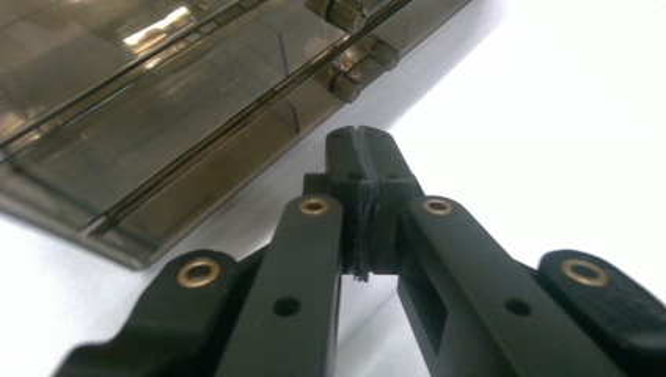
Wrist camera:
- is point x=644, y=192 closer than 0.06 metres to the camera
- No.
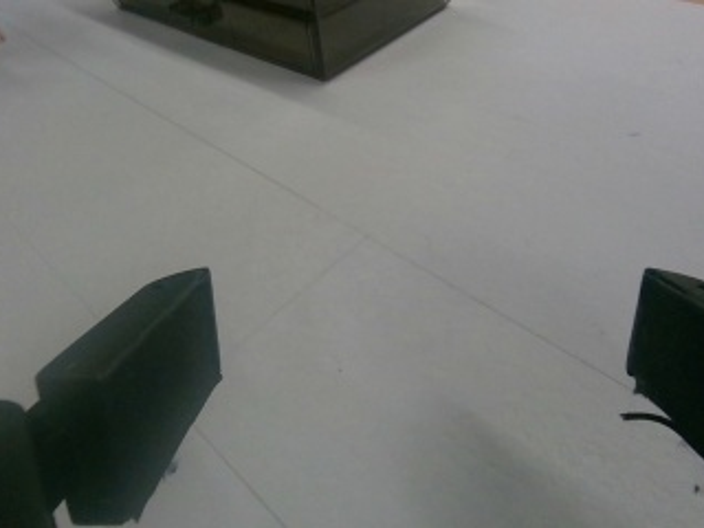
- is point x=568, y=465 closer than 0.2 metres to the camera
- Yes.
